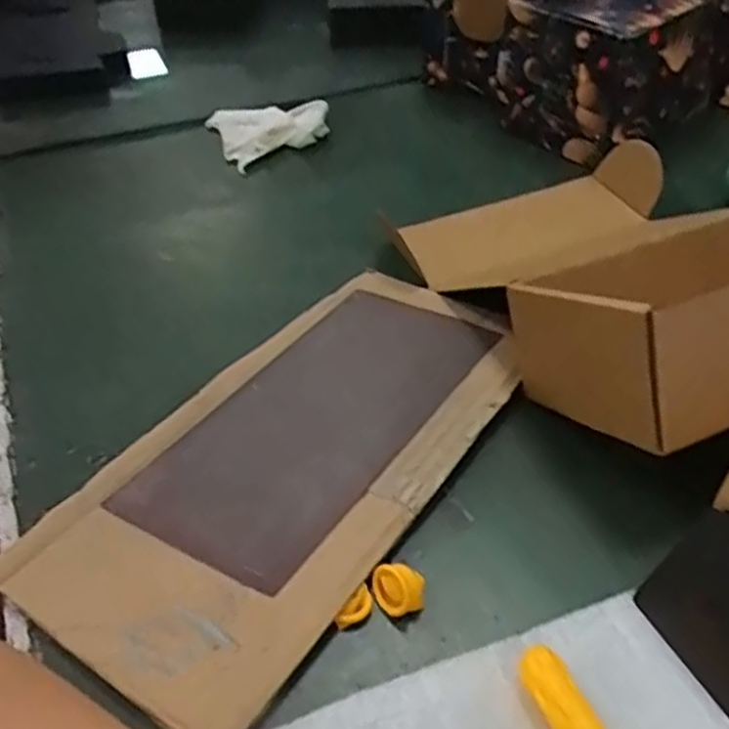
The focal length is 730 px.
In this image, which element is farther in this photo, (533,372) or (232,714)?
(533,372)

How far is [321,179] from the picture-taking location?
0.547m

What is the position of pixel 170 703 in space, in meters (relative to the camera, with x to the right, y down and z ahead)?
(-0.071, 0.124, 0.269)

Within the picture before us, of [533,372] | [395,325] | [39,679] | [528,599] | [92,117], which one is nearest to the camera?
[39,679]

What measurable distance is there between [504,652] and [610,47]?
40.0cm

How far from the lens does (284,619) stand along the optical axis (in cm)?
29.0

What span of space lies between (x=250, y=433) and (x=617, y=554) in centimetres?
17.8

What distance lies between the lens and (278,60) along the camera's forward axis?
35.18 inches

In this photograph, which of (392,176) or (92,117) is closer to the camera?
(392,176)

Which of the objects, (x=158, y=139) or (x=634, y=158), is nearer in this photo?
(x=634, y=158)

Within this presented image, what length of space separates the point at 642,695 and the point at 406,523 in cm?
11.3

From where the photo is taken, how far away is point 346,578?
30.3cm

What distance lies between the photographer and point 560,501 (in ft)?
1.110

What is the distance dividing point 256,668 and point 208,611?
31 millimetres

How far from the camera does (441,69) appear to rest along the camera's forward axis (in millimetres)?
636

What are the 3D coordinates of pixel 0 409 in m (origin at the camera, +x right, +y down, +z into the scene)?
(-0.191, 0.024, 0.384)

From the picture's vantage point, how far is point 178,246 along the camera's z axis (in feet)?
1.637

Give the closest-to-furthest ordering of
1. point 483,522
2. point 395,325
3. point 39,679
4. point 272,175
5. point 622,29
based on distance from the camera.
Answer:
point 39,679, point 483,522, point 395,325, point 622,29, point 272,175

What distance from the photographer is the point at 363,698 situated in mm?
264

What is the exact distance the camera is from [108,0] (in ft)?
2.365

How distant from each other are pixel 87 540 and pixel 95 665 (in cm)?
5.9

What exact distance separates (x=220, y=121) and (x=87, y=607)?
0.423 m

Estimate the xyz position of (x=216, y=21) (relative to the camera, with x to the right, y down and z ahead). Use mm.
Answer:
(-153, -353, 756)
